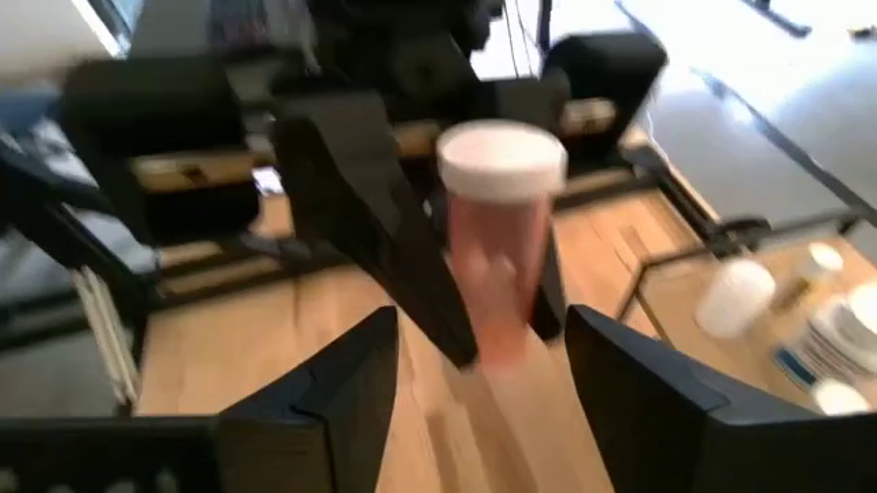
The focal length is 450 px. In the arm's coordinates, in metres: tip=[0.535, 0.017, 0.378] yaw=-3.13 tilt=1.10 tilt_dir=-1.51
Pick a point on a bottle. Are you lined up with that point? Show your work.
Bottle: pixel (500, 260)
Where the gripper would land if it went straight down: (489, 324)
Gap right in the picture: about 0.004 m
Gap up in the picture: about 0.007 m
Picture right, in the arm's axes = (cos(yaw), sin(yaw)) = (cos(-3.13), sin(-3.13)) = (-1.000, -0.012)
Picture up, in the arm's axes = (-sin(yaw), cos(yaw)) = (0.012, -1.000)
Move = gap right * picture right + gap up * picture up = 0.004 * (-1.000, -0.012) + 0.007 * (0.012, -1.000) = (-0.004, -0.007) m
New position = tip + move = (0.535, 0.017) + (-0.004, -0.007) = (0.531, 0.010) m
Length of the move = sqrt((-0.004)^2 + (-0.007)^2) = 0.008 m
Lined up (within 0.02 m)? 0.008 < 0.02, so yes
